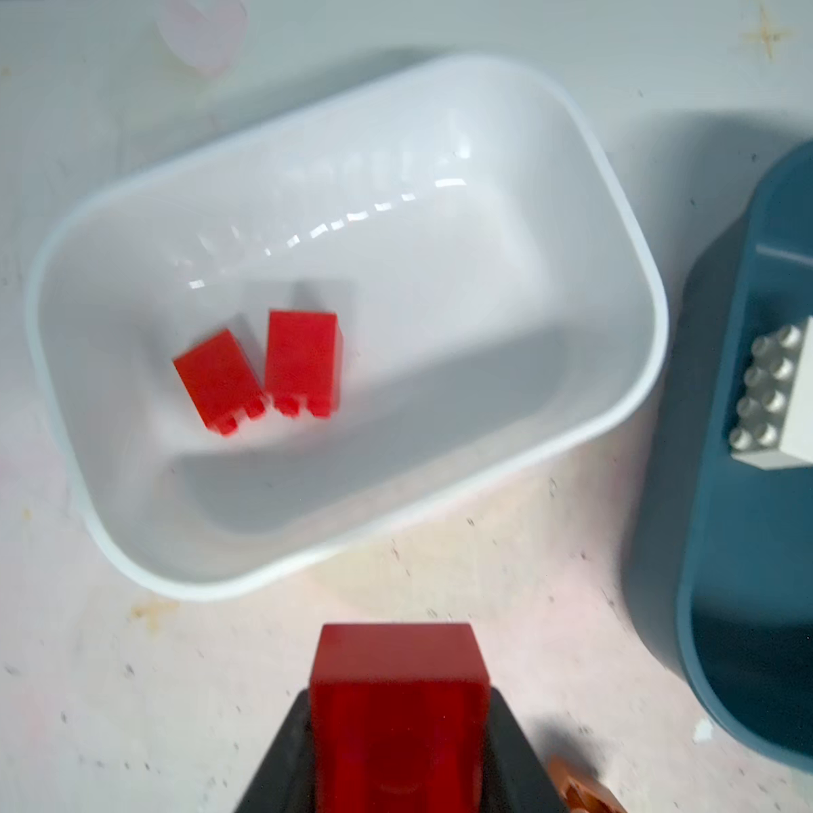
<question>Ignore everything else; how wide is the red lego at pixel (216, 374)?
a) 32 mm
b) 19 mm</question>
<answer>a</answer>
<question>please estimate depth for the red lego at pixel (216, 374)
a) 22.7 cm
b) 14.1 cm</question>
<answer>a</answer>
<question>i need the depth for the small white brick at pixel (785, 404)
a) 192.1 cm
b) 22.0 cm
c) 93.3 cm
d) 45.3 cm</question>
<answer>b</answer>
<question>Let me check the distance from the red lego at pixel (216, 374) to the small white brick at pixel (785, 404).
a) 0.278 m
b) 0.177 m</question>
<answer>a</answer>
